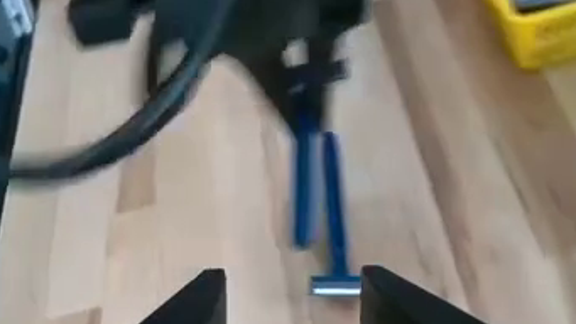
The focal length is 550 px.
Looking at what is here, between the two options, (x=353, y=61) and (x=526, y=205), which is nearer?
(x=526, y=205)

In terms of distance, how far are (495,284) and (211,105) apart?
0.775ft

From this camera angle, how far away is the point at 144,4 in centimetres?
26.0

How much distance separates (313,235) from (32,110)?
293 mm

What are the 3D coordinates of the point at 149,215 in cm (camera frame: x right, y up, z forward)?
(-9.8, -3.8, 37.9)

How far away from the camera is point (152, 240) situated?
367 mm

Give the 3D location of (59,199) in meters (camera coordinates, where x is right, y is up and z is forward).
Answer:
(-0.175, -0.029, 0.408)

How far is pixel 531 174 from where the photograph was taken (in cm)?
32.5

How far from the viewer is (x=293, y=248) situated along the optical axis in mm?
337

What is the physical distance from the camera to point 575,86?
34.9cm

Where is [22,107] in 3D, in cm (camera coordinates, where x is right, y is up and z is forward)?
(-23.9, 5.0, 47.9)

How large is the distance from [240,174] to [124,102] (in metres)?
0.138

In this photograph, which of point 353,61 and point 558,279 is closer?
point 558,279

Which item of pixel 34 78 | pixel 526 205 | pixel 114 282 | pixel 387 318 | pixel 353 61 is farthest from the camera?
pixel 34 78

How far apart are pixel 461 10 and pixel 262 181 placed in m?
0.189

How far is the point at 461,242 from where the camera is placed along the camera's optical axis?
1.030 ft

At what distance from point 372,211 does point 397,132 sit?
0.060 meters

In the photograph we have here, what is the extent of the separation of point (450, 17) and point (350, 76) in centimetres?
8.2

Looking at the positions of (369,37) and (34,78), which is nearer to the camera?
(369,37)

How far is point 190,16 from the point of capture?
0.608ft

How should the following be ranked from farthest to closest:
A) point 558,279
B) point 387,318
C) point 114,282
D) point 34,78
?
point 34,78 → point 114,282 → point 558,279 → point 387,318

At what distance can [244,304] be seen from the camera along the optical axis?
0.325m

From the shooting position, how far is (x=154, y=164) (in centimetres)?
40.3
